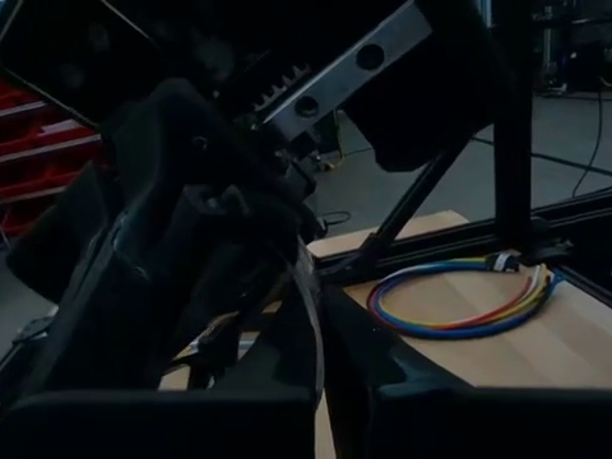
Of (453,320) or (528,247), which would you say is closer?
(453,320)

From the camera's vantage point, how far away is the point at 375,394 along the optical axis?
6.0 cm

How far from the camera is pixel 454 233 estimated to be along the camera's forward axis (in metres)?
0.65

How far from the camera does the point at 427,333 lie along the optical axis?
0.48m

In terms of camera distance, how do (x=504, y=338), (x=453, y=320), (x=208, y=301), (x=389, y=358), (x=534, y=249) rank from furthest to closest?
1. (x=534, y=249)
2. (x=453, y=320)
3. (x=504, y=338)
4. (x=208, y=301)
5. (x=389, y=358)

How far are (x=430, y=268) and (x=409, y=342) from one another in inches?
6.23

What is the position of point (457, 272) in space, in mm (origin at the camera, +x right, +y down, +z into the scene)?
(215, 61, 607)

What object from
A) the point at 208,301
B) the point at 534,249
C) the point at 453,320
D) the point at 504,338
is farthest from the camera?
the point at 534,249

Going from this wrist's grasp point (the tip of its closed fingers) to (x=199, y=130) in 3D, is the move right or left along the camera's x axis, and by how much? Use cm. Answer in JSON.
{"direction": "left", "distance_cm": 3.0}

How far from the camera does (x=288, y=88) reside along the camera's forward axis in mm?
132

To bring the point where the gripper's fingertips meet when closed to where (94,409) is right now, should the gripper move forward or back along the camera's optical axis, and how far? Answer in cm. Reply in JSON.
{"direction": "back", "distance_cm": 7.6}

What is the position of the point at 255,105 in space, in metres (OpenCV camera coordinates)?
(-0.017, -0.041, 0.135)

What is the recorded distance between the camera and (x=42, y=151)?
3111 mm

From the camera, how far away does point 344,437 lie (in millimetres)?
77

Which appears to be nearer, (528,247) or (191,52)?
(191,52)

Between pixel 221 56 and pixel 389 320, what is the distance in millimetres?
441

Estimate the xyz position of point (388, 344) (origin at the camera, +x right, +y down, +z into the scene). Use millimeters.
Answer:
(14, 20, 72)

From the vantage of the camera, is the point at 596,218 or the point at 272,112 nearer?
the point at 272,112

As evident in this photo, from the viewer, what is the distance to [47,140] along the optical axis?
3144 millimetres

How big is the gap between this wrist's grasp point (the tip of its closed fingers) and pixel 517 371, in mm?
382

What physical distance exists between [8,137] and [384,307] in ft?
12.10

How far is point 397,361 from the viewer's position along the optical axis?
0.07 meters

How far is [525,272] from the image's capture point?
57.5 cm

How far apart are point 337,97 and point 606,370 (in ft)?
1.36

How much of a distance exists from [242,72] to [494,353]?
0.42m

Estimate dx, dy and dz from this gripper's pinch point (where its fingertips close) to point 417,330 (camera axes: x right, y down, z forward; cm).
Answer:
(12.7, 9.8, 38.0)
